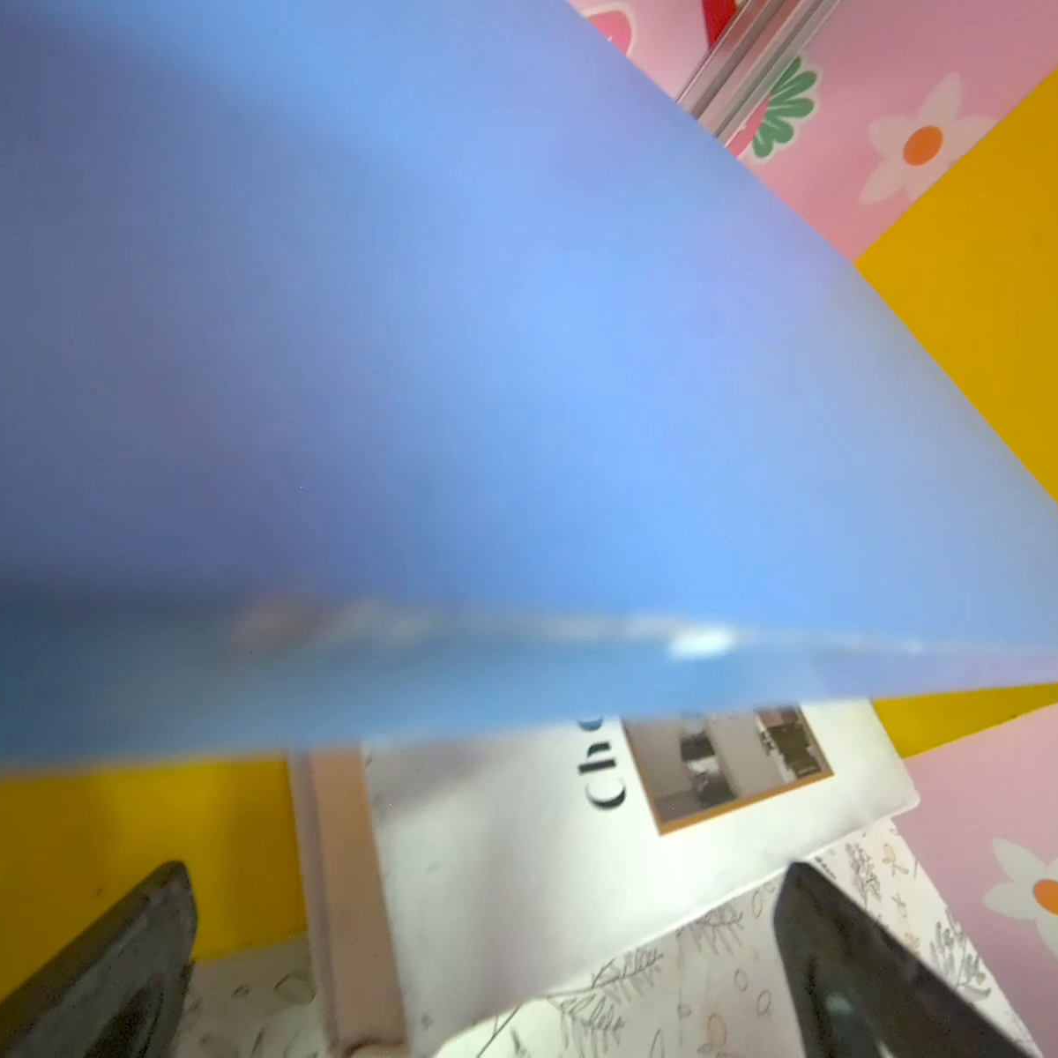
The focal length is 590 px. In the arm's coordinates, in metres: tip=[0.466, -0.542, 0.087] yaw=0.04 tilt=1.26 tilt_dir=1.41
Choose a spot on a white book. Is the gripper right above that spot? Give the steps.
White book: pixel (498, 861)
Spot straight below the gripper: (416, 930)
Error right in the picture ≈ 0.019 m
Error up in the picture ≈ 0.013 m
Picture right, in the arm's axes = (cos(yaw), sin(yaw)) = (cos(0.04), sin(0.04)) = (0.999, 0.040)
Picture up, in the arm's axes = (-sin(yaw), cos(yaw)) = (-0.040, 0.999)
Move = error right * picture right + error up * picture up = 0.019 * (0.999, 0.040) + 0.013 * (-0.040, 0.999) = (0.018, 0.014) m
Target = tip + move = (0.466, -0.542) + (0.018, 0.014) = (0.484, -0.528) m
Distance to move = sqrt(0.018^2 + 0.014^2) = 0.023 m
Lined up (within 0.02 m)? 0.023 >= 0.02, so no
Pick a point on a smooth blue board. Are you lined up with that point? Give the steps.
Smooth blue board: pixel (416, 365)
Spot straight below the gripper: (416, 930)
Error right in the picture ≈ -0.046 m
Error up in the picture ≈ 0.015 m
Picture right, in the arm's axes = (cos(yaw), sin(yaw)) = (cos(0.04), sin(0.04)) = (0.999, 0.040)
Picture up, in the arm's axes = (-sin(yaw), cos(yaw)) = (-0.040, 0.999)
Move = error right * picture right + error up * picture up = -0.046 * (0.999, 0.040) + 0.015 * (-0.040, 0.999) = (-0.047, 0.013) m
Target = tip + move = (0.466, -0.542) + (-0.047, 0.013) = (0.419, -0.529) m
Distance to move = sqrt((-0.047)^2 + 0.013^2) = 0.049 m
Lined up (within 0.02 m)? 0.049 >= 0.02, so no
